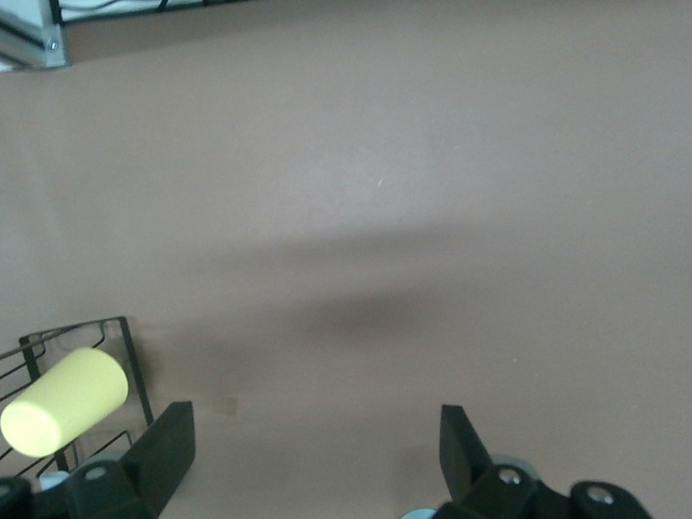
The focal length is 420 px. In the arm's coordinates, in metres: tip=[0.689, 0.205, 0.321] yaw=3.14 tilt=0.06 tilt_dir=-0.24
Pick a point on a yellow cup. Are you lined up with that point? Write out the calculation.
Yellow cup: pixel (62, 400)
Where the gripper would land: (352, 283)
Gap right in the image ~ -0.256 m
Gap up in the image ~ -0.082 m
Image right, in the arm's axes = (cos(yaw), sin(yaw)) = (cos(3.14), sin(3.14)) = (-1.000, 0.002)
Image up, in the arm's axes = (-sin(yaw), cos(yaw)) = (-0.002, -1.000)
Move = gap right * image right + gap up * image up = -0.256 * (-1.000, 0.002) + (-0.082) * (-0.002, -1.000) = (0.256, 0.081) m
Goal = tip + move = (0.689, 0.205) + (0.256, 0.081) = (0.945, 0.286) m
Length of the move = sqrt(0.256**2 + 0.081**2) = 0.269 m
Lined up (within 0.02 m)? 0.269 >= 0.02, so no
